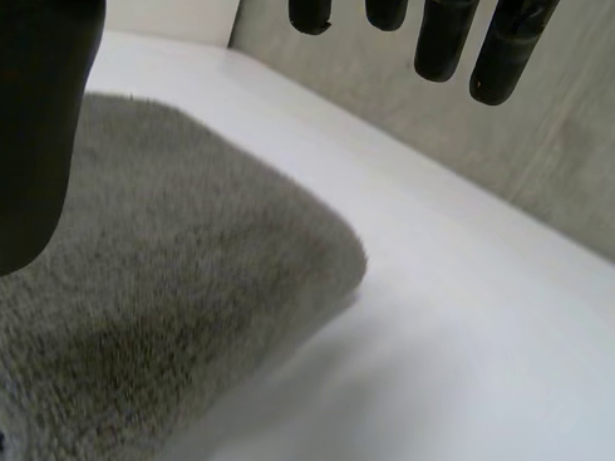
What's the camera depth reading for the spot at column 290, row 165? (Unit: mm) Just the number. 481
I want to know how far the spot at column 367, row 176 is from the camera. (Unit: mm) Just the number. 535
From where the camera sits, does the spot at column 529, row 273 lie nearer than the spot at column 614, row 45? yes
Estimate the distance between the camera and the spot at column 537, row 55. (Unit: mm) Just the number. 581
From the camera's point of view, is the spot at column 453, row 175 more than 300 millimetres away? yes
